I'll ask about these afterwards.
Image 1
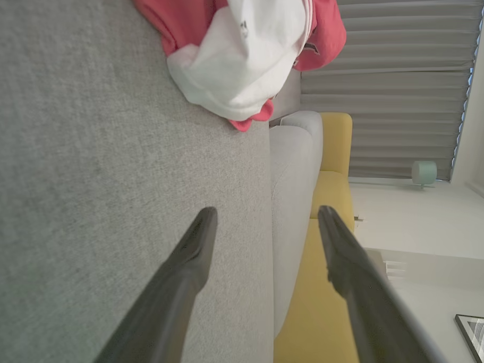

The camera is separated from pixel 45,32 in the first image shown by 92mm.
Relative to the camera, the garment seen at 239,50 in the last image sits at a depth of 127mm.
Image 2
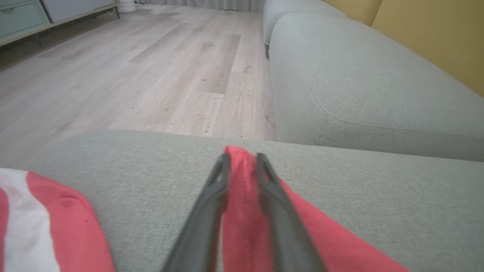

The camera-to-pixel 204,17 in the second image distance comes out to 2369mm.
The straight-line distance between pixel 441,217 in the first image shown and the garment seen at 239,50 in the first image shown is 2969mm.
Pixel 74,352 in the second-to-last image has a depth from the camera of 106mm.
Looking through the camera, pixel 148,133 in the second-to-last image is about 136mm away.
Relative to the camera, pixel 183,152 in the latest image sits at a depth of 241mm.
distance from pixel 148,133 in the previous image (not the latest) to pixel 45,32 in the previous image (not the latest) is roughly 55mm
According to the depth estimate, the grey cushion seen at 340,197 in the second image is 195mm from the camera.
